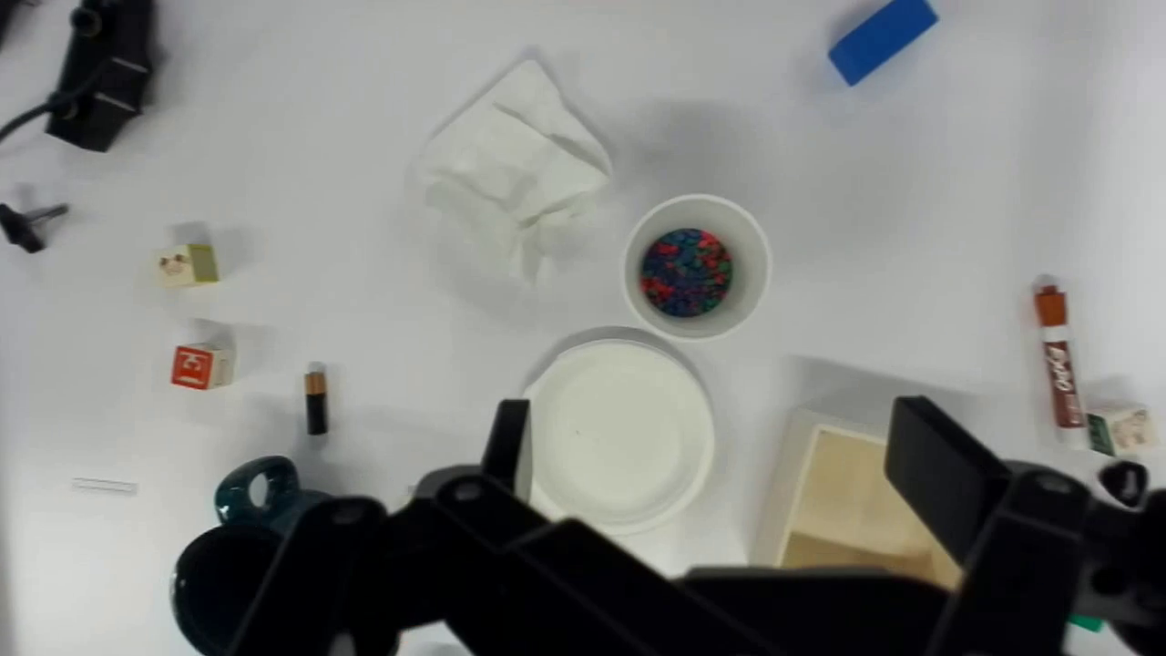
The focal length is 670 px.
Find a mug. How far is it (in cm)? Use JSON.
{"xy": [224, 561], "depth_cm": 45.0}
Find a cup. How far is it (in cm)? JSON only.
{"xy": [706, 212], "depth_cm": 41.9}
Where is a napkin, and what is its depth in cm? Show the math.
Location: (516, 165)
Opposite edges: (457, 115), (579, 215)
Apparent size = √((579 − 457)² + (215 − 115)²) = 158 px
Real size ≈ 11.8 cm
Distance from the camera = focal length × real size ÷ apparent size = 670 × 11.8 ÷ 158 = 50.0 cm
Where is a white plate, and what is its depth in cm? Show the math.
Location: (621, 415)
Opposite edges: (616, 340), (626, 533)
Apparent size = √((626 − 616)² + (533 − 340)²) = 193 px
Real size ≈ 14.9 cm
Distance from the camera = focal length × real size ÷ apparent size = 670 × 14.9 ÷ 193 = 51.7 cm
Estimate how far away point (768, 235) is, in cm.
49.7
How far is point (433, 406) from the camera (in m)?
0.524
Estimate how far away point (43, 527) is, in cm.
55.8
